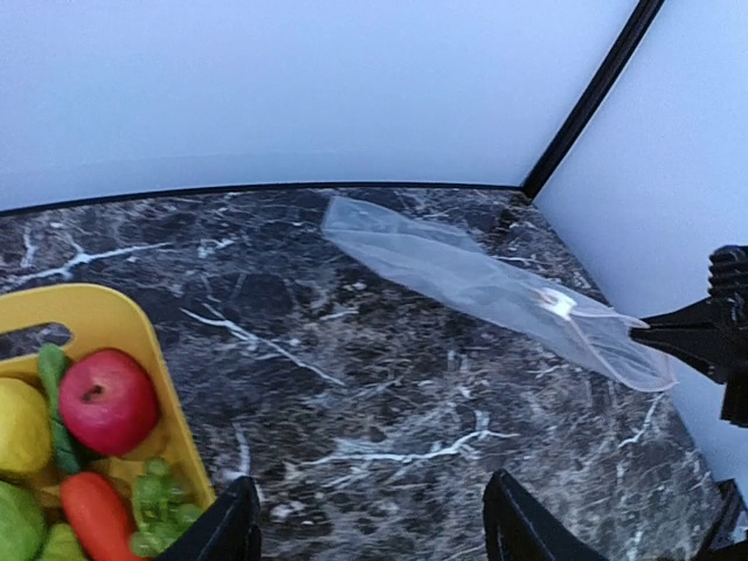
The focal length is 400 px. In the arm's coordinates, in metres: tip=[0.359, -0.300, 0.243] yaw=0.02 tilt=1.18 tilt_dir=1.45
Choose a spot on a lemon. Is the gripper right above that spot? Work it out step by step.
Lemon: pixel (29, 443)
Spot straight below the gripper: (273, 547)
Gap right in the image ≈ -0.182 m
Gap up in the image ≈ 0.025 m
Image right, in the arm's axes = (cos(yaw), sin(yaw)) = (cos(0.02), sin(0.02)) = (1.000, 0.020)
Image up, in the arm's axes = (-sin(yaw), cos(yaw)) = (-0.020, 1.000)
Move = gap right × image right + gap up × image up = -0.182 × (1.000, 0.020) + 0.025 × (-0.020, 1.000) = (-0.182, 0.021) m
New position = tip + move = (0.359, -0.300) + (-0.182, 0.021) = (0.177, -0.279) m
Distance to move = √((-0.182)² + 0.021²) = 0.183 m
Lined up (within 0.02 m)? 0.183 ≥ 0.02, so no
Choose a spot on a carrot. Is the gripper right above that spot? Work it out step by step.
Carrot: pixel (97, 514)
Spot straight below the gripper: (273, 547)
Gap right in the image ≈ -0.125 m
Gap up in the image ≈ -0.006 m (measured in the arm's xy plane; from this camera angle, the point appears above the landing spot)
Image right, in the arm's axes = (cos(yaw), sin(yaw)) = (cos(0.02), sin(0.02)) = (1.000, 0.020)
Image up, in the arm's axes = (-sin(yaw), cos(yaw)) = (-0.020, 1.000)
Move = gap right × image right + gap up × image up = -0.125 × (1.000, 0.020) + (-0.006) × (-0.020, 1.000) = (-0.125, -0.009) m
New position = tip + move = (0.359, -0.300) + (-0.125, -0.009) = (0.234, -0.309) m
Distance to move = √((-0.125)² + (-0.009)²) = 0.125 m
Lined up (within 0.02 m)? 0.125 ≥ 0.02, so no
